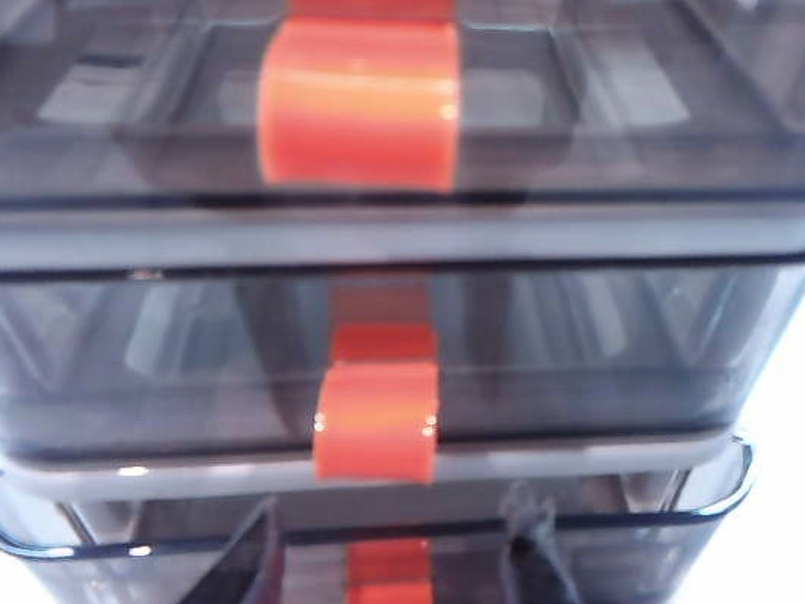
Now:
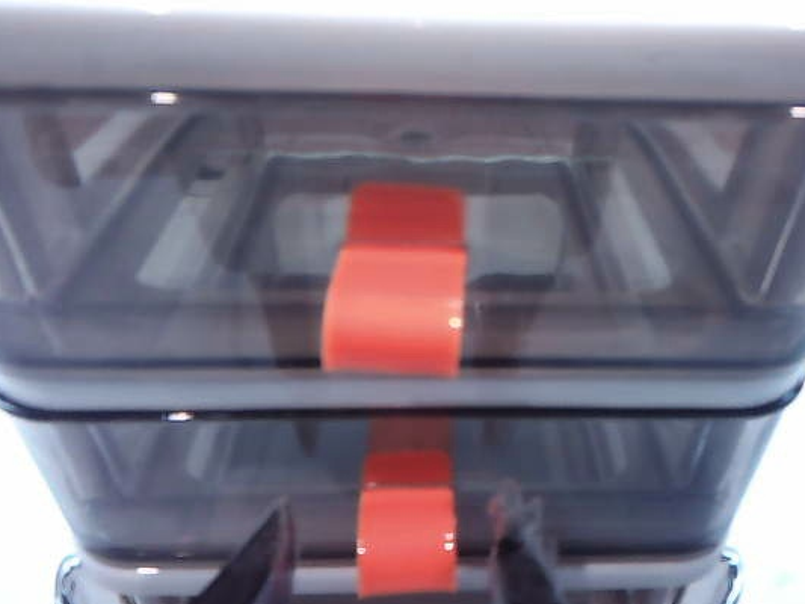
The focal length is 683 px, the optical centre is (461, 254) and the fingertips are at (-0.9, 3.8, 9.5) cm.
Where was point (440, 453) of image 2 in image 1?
[419, 325]
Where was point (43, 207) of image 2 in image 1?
out of view
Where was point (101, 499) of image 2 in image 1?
[18, 393]
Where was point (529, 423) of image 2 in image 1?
[525, 280]
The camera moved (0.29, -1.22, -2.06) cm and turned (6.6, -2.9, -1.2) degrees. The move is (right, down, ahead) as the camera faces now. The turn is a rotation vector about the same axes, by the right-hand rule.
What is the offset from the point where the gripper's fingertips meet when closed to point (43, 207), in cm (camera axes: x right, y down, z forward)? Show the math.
Same point in image 1: out of view, so can't triangulate
Depth by eye ≈ 9.5 cm
Right of the camera = (x − centre x) × depth / focal length = (43 − 461) × 9.5 / 683 = -5.8 cm
Down from the camera = (y − centre y) × depth / focal length = (207 − 254) × 9.5 / 683 = -0.7 cm
Offset = (right, down, depth) − fingertips = (-5.8, -0.7, 9.5) − (-0.9, 3.8, 9.5) = (-4.9, -4.5, 0.0) cm
Would the fingertips close on that exact spot? no
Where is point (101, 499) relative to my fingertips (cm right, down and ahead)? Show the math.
Same point in image 1: (18, 393)
Lens distortion: small
Corrected for the turn = (18, 393) rotated by (-6.6, 2.9, 1.2) degrees = (50, 462)
Parallax in x = 50 − 101 = -51 px
Pixels from centre = 50 − 461 = -411 px
Depth = (focal length × move right − pixels from centre × move ahead) / parallax = (683 × 0.29 − (-411) × (-2.06)) / (-51) = (198.07 − 846.66) / (-51) = -648.59 / (-51) = 12.7 cm
Right of the camera = (x − centre x) × depth / focal length = (101 − 461) × 12.7 / 683 = -6.7 cm
Down from the camera = (y − centre y) × depth / focal length = (499 − 254) × 12.7 / 683 = 4.6 cm
Offset = (right, down, depth) − fingertips = (-6.7, 4.6, 12.7) − (-0.9, 3.8, 9.5) = (-5.8, 0.8, 3.2) cm
Would the fingertips close on that exact spot? no
